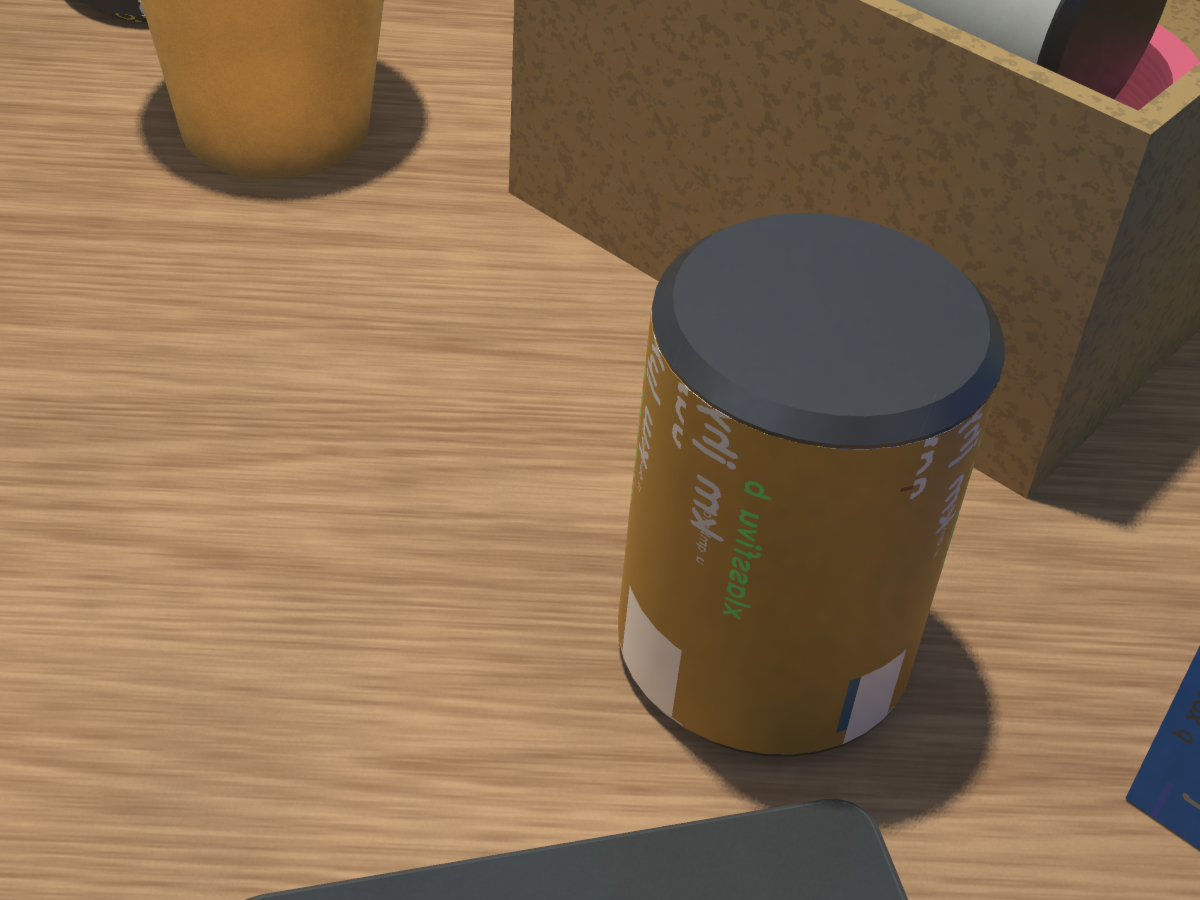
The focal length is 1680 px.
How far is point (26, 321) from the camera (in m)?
0.496
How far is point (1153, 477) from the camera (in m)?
0.478
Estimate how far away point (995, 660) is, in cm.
42.6
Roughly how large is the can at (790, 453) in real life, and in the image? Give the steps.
Real size ~ 12.6 cm
Edge pixels: (704, 739), (862, 220)
Size in pixels = sqrt((862 - 704)**2 + (739 - 220)**2) = 543 px
